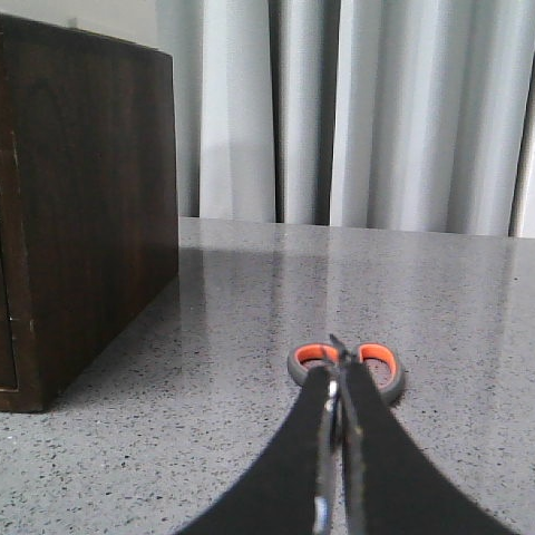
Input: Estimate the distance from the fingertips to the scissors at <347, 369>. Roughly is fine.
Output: Estimated at 1 cm.
